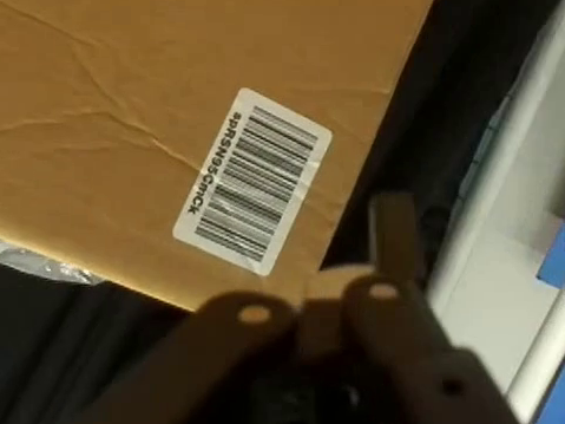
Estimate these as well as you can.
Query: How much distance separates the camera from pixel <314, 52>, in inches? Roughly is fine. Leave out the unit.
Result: 16
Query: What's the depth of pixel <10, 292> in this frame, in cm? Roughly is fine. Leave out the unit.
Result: 114
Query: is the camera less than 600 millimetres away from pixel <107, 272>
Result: yes
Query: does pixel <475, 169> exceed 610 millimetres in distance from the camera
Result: yes
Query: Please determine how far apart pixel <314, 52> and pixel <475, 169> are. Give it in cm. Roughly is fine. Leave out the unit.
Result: 72
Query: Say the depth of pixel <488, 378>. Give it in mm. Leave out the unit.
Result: 99
